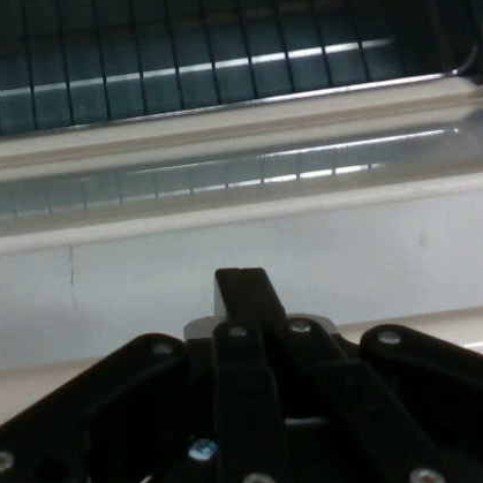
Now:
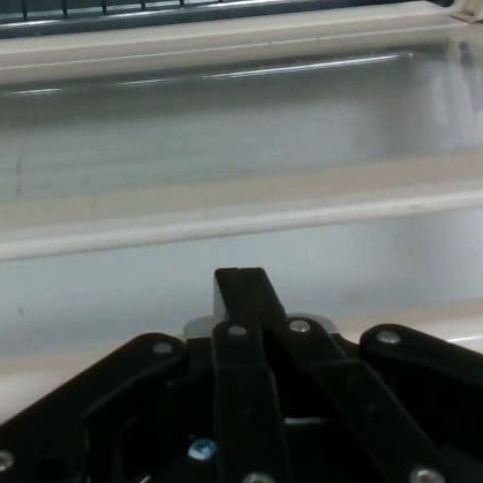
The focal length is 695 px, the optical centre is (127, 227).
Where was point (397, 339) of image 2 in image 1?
on the gripper
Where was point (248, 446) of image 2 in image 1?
on the gripper
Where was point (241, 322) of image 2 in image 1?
on the gripper
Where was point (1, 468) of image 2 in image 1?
on the gripper
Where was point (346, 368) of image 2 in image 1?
on the gripper
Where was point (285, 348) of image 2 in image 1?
on the gripper
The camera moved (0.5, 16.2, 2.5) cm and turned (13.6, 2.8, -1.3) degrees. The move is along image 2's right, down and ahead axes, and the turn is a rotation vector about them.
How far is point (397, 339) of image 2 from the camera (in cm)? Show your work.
In image 1: it moves with the camera, so can't triangulate
Estimated depth ≈ 14.4 cm
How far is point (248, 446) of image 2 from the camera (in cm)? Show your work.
In image 1: it moves with the camera, so can't triangulate
Estimated depth ≈ 10.3 cm
